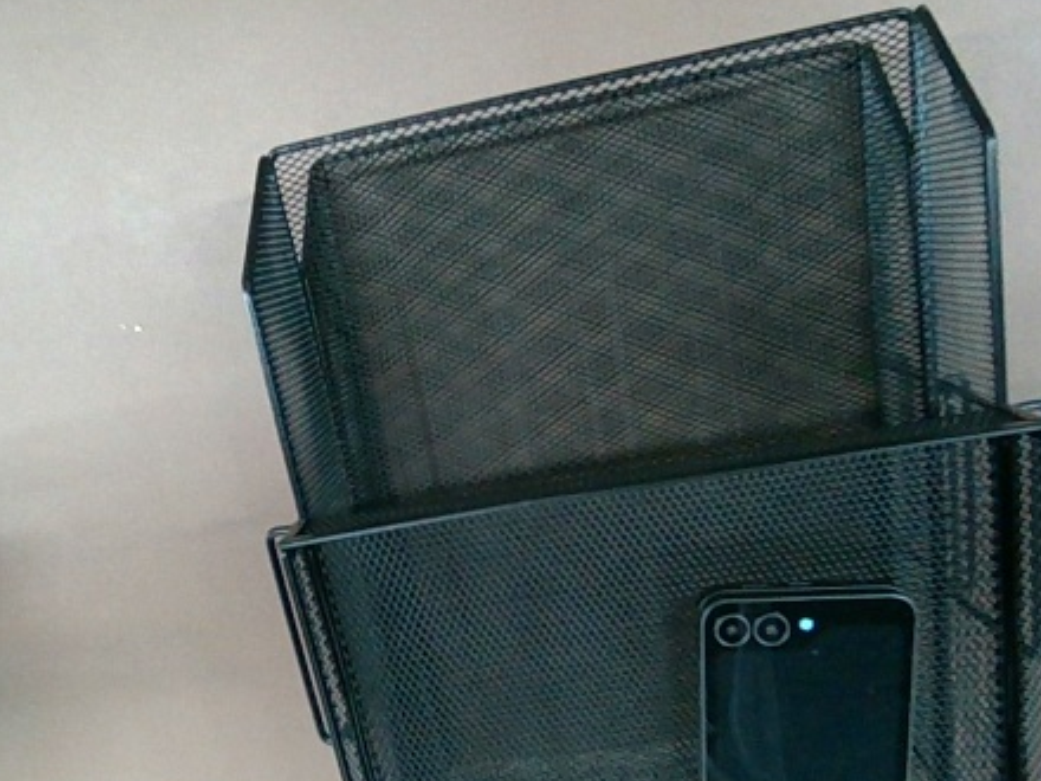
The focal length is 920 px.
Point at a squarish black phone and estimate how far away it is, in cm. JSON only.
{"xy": [805, 699], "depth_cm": 31.9}
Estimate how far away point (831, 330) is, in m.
0.416
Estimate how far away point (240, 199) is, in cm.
43.2
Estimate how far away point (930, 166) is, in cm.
32.5
